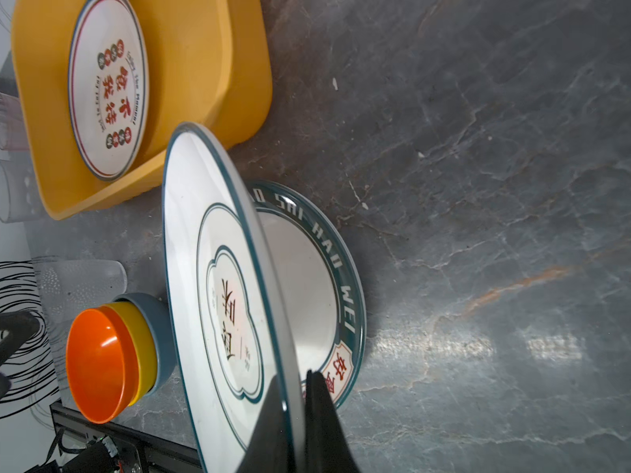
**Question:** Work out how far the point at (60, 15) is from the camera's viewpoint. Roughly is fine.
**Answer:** 12 inches

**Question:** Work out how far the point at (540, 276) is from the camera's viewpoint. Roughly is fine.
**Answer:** 6 inches

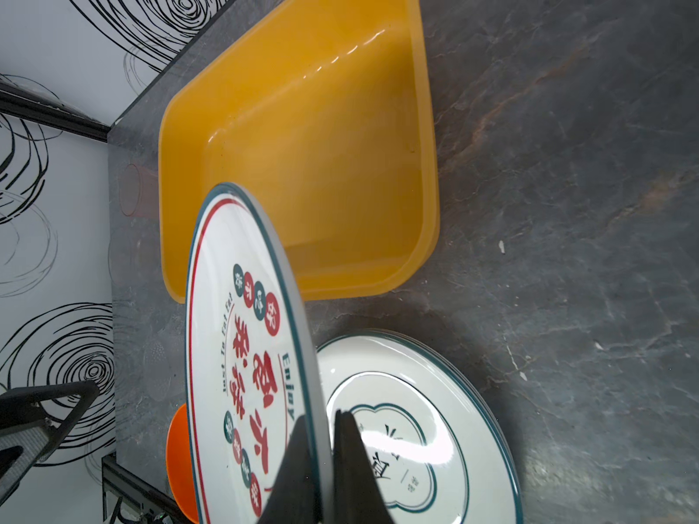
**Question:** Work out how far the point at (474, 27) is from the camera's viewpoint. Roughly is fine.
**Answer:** 10 inches

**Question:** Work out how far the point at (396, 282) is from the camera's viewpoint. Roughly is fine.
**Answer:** 8 inches

